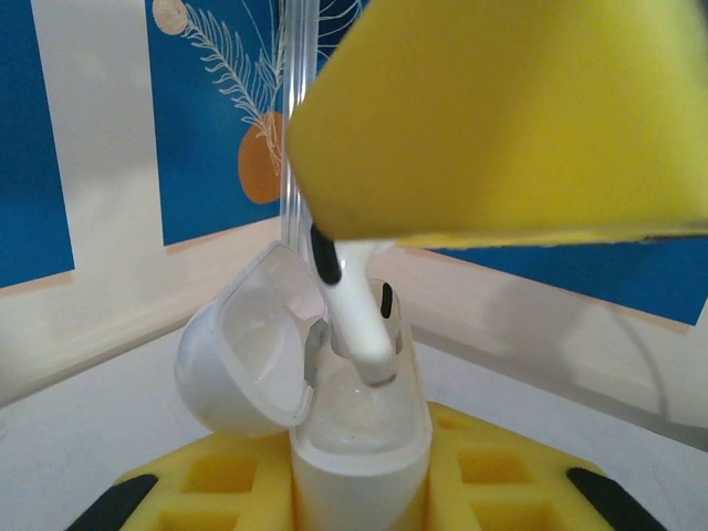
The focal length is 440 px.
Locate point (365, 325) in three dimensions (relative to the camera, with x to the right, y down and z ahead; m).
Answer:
(0.001, 0.009, 0.060)

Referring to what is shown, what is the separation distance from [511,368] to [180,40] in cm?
68.0

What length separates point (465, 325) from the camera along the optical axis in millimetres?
723

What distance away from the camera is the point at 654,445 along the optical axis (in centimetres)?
51.7

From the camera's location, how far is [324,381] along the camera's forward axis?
67 millimetres

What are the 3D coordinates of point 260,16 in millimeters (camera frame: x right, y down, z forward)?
(-147, -385, 672)

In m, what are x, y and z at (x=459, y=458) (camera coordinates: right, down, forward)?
(0.016, 0.030, 0.066)

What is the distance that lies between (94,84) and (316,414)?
0.579 meters

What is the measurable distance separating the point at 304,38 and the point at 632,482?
30.36 inches

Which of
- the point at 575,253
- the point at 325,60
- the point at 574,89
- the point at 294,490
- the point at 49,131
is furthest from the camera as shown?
the point at 325,60

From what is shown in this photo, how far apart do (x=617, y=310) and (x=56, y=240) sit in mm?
723

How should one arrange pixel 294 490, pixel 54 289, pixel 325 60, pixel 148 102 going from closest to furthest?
pixel 294 490, pixel 54 289, pixel 148 102, pixel 325 60

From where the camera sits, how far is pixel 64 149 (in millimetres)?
494

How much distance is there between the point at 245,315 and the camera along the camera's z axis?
0.066 m

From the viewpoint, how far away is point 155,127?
57.8 centimetres

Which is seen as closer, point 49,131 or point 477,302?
point 49,131

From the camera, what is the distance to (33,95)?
1.497 feet

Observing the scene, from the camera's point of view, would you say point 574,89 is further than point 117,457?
No

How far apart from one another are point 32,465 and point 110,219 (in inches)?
11.41

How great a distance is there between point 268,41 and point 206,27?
124mm

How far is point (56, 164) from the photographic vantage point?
49.1 centimetres

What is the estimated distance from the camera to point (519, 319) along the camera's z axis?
66.9 centimetres

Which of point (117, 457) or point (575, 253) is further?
point (575, 253)
